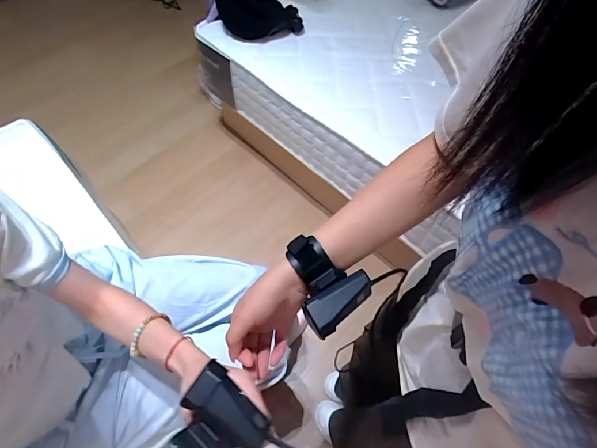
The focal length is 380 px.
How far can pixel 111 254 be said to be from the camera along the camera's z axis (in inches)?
30.53

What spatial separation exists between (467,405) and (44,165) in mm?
1188

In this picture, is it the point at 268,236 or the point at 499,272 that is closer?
the point at 499,272

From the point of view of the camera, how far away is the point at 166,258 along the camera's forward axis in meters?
0.824

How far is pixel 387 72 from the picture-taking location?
1.106 metres

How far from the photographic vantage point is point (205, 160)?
152.4cm

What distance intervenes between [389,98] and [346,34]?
26.9 centimetres

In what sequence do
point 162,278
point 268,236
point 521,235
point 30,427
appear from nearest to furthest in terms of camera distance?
point 521,235, point 30,427, point 162,278, point 268,236

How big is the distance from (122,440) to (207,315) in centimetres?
24.1

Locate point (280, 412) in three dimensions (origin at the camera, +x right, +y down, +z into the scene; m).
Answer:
(-0.051, 0.537, 1.129)

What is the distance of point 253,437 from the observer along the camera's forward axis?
315mm

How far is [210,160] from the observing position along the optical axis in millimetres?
1521

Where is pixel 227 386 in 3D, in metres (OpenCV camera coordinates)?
(-0.058, 0.131, 0.318)

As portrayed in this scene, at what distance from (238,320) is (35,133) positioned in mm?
970

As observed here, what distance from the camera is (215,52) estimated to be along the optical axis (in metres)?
1.206

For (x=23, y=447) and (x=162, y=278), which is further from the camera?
(x=162, y=278)

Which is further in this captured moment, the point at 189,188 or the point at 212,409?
the point at 189,188

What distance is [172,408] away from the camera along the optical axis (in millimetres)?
668

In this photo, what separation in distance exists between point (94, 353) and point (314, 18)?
1115mm

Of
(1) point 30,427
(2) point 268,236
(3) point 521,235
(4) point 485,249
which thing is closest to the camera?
(3) point 521,235

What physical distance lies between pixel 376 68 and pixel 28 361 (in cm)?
105.6

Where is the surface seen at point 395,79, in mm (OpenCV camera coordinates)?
(287, -430, 1101)

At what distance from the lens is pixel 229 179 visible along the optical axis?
149.3 centimetres
